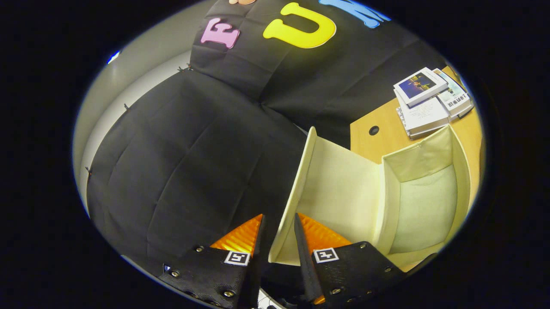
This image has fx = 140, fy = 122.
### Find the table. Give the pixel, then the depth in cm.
[383, 128], 47.5 centimetres

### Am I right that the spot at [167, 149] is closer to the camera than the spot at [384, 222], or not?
No.

